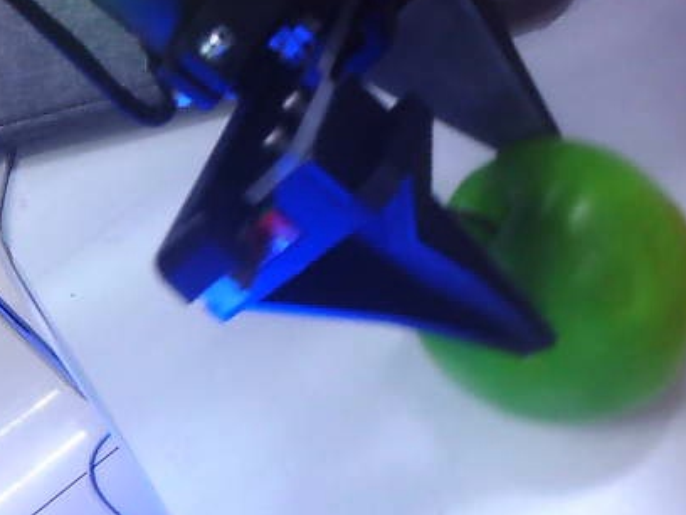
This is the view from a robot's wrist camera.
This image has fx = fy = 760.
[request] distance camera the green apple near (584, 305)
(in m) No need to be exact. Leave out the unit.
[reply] 0.20
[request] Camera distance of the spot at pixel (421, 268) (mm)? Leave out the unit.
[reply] 181
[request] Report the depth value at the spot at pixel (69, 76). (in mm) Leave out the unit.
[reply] 362
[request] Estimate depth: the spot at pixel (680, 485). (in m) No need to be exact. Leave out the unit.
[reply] 0.23
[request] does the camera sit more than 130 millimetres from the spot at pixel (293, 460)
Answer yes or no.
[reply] Yes.
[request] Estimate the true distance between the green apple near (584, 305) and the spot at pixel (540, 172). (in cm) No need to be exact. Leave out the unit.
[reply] 4
